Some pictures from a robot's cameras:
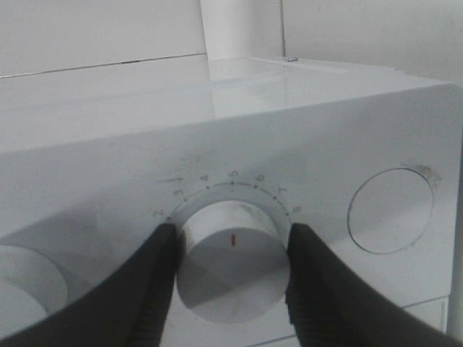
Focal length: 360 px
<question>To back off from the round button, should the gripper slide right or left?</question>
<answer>left</answer>
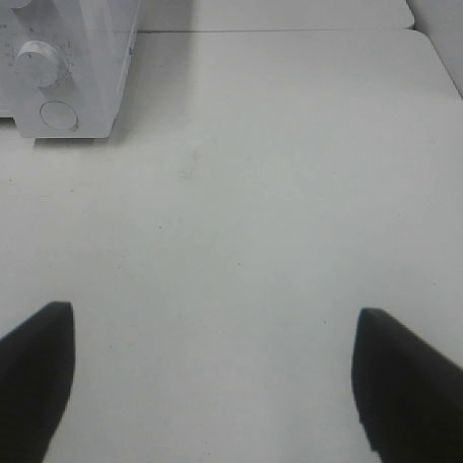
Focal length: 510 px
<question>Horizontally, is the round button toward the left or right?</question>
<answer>left</answer>
